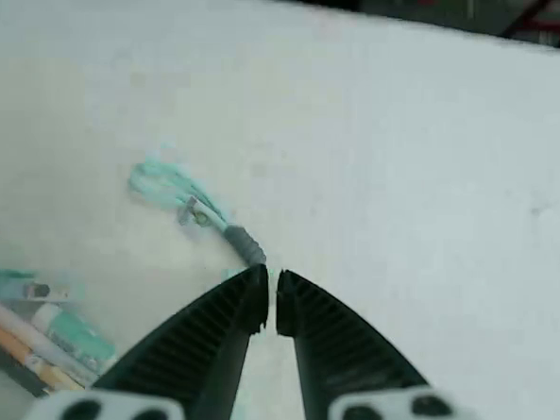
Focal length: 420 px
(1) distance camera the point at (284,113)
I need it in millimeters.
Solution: 376
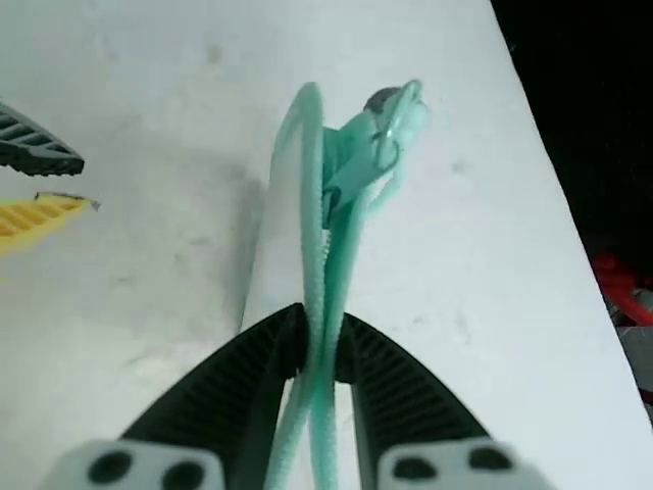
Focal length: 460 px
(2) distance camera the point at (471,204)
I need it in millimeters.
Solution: 411
